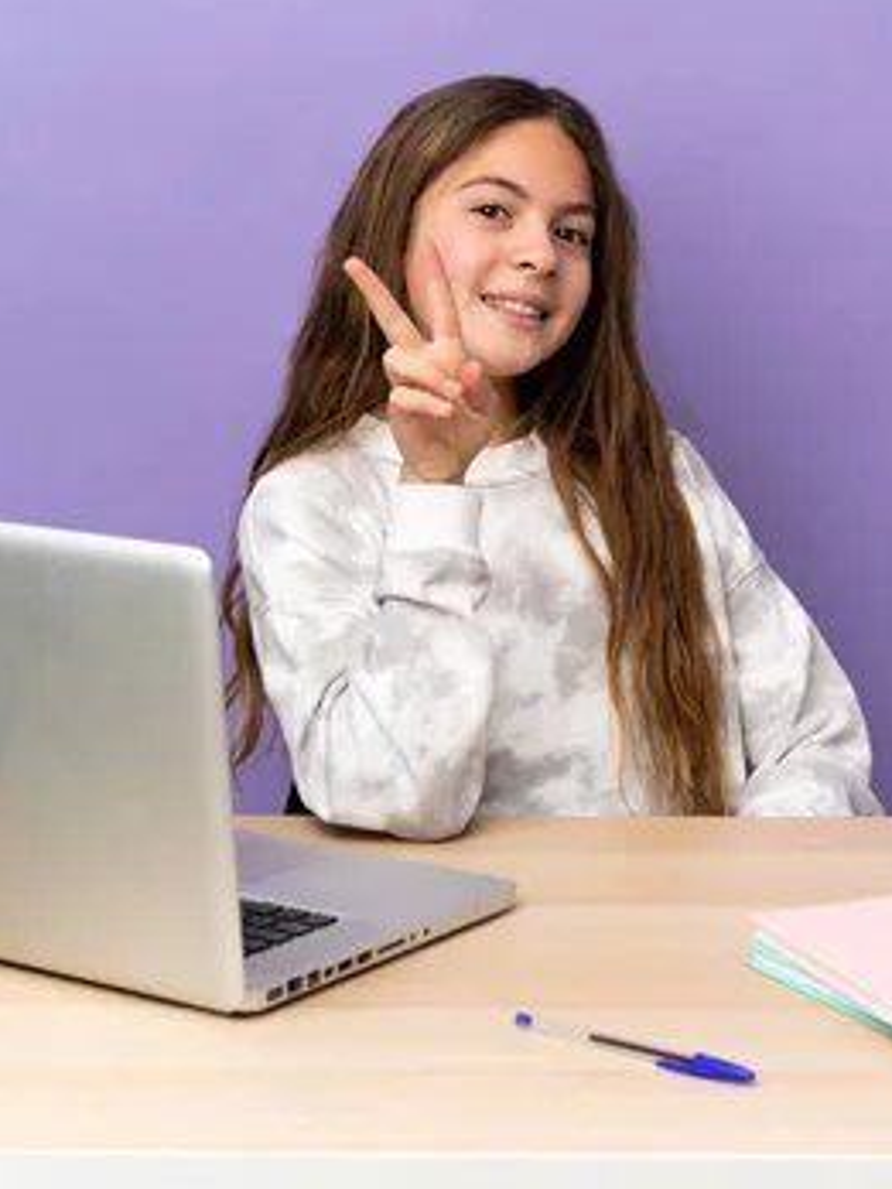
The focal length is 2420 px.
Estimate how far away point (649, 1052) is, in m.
1.112
